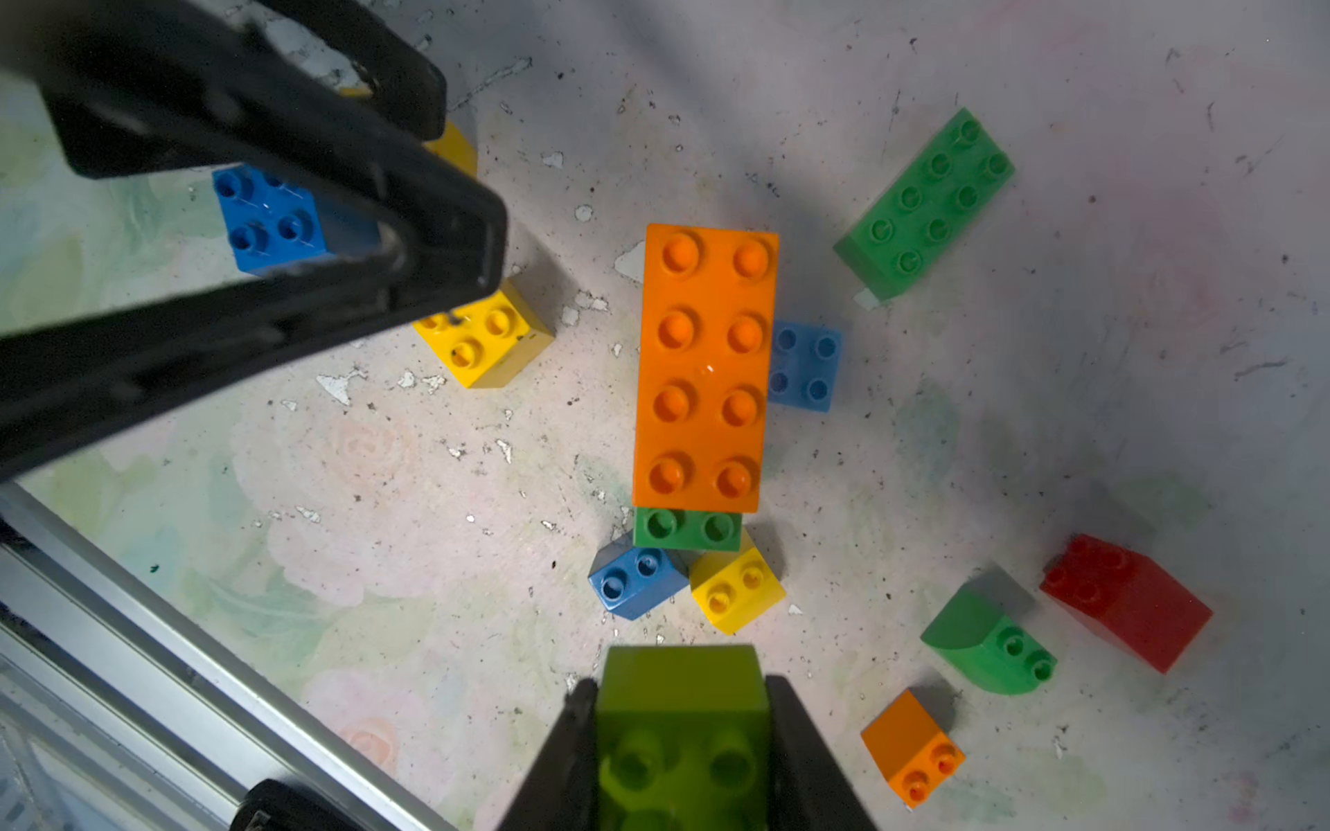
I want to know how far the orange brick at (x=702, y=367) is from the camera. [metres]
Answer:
0.111 metres.
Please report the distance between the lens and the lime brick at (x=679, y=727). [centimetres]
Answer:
7.9 centimetres.
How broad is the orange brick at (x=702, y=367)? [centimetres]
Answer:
3.1 centimetres.
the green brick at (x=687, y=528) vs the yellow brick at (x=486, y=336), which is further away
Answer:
The yellow brick.
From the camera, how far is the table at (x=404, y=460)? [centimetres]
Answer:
21.0 centimetres.
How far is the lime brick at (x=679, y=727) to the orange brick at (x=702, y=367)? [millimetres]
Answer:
69 millimetres.
